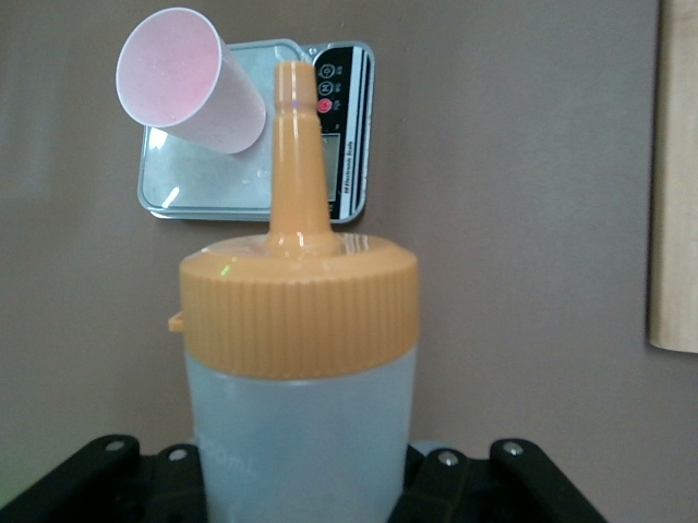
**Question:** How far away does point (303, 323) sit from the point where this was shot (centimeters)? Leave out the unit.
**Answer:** 7

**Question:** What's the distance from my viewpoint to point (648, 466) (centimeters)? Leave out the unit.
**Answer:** 28

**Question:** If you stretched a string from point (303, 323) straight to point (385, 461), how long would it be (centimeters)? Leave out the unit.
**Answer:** 5

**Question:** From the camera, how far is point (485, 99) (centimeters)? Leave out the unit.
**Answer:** 33

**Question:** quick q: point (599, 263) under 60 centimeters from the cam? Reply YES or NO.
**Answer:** YES.

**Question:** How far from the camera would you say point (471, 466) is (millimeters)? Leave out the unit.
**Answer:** 108

